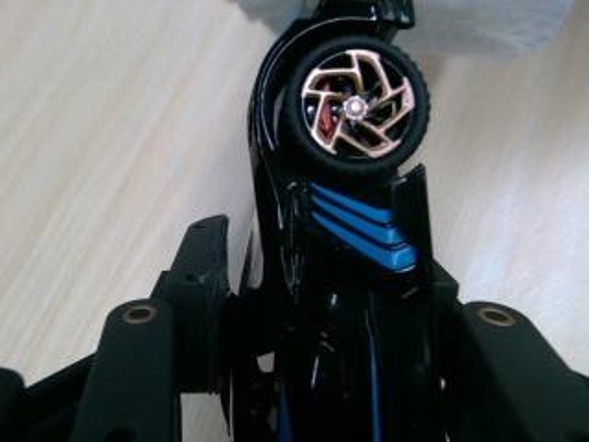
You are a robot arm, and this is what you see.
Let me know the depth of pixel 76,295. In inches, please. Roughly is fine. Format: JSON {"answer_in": 6}
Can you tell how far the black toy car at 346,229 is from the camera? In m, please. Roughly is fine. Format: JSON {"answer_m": 0.08}
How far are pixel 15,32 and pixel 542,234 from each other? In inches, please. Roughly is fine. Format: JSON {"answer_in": 11}
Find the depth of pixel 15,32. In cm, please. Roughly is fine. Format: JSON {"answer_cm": 22}
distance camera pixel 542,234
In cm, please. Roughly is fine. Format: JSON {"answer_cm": 14}
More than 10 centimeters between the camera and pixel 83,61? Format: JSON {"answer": true}
